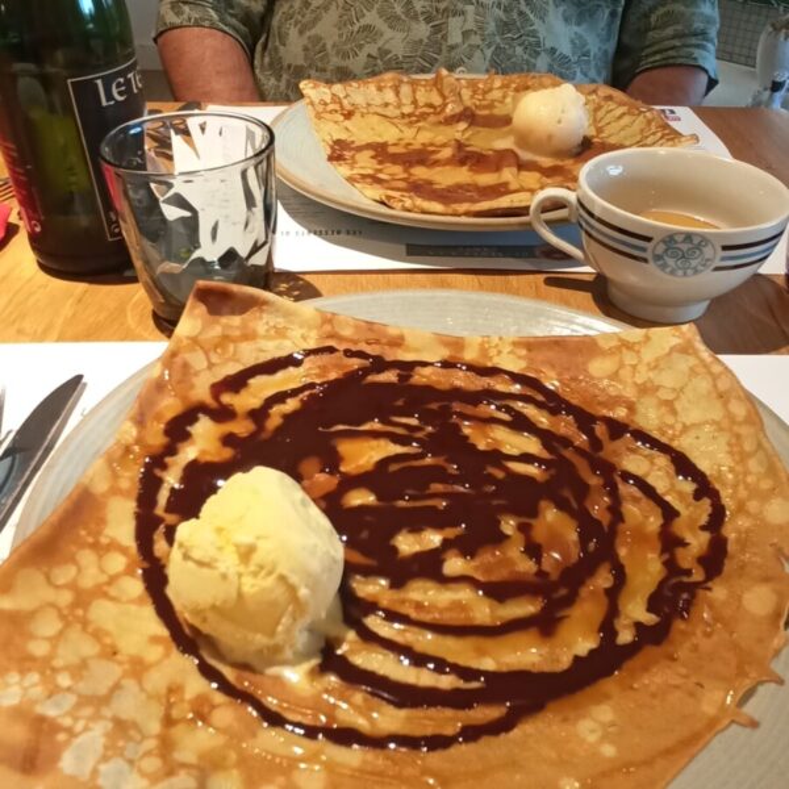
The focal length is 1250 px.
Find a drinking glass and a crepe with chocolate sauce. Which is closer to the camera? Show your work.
Drinking glass: pixel (192, 201), depth ≈ 59.3 cm
Crepe with chocolate sauce: pixel (462, 138), depth ≈ 79.9 cm
Depths: 59.3 < 79.9
Answer: drinking glass
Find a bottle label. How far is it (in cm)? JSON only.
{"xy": [104, 117], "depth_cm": 60.4}
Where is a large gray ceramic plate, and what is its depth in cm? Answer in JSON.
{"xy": [345, 196], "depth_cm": 69.1}
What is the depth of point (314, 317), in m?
0.570
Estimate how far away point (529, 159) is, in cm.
77.2
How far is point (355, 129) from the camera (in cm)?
78.6
